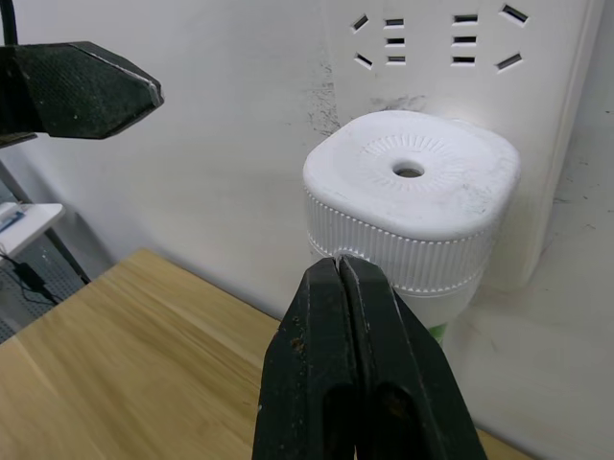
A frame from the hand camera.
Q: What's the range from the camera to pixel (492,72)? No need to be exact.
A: roughly 11 cm
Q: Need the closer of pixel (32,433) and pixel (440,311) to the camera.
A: pixel (440,311)
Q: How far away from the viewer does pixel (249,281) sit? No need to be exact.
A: roughly 43 cm
